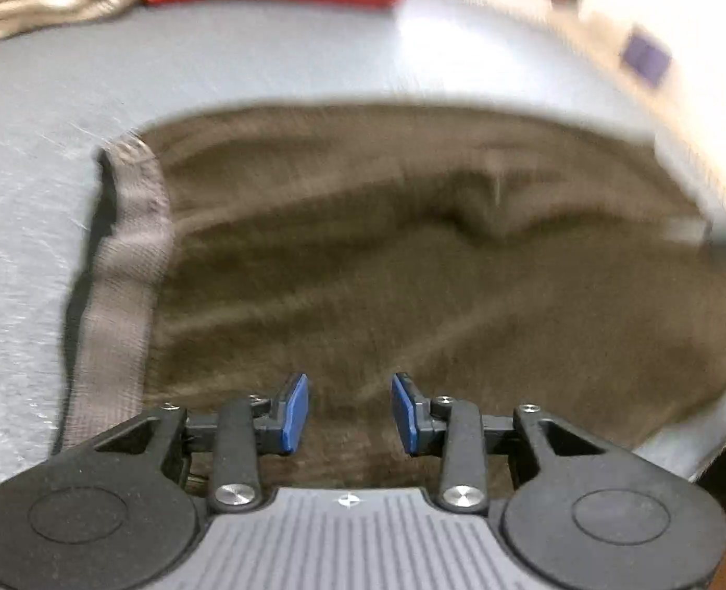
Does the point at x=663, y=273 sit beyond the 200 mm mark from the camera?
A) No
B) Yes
B
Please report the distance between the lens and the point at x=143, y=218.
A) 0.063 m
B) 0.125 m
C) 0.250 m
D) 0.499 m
C
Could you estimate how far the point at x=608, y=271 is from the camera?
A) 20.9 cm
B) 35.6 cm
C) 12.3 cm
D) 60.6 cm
B
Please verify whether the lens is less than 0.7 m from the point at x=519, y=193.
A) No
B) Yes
B
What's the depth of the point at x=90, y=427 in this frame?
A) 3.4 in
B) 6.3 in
B
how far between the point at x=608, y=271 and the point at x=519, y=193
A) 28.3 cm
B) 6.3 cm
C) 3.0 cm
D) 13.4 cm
D
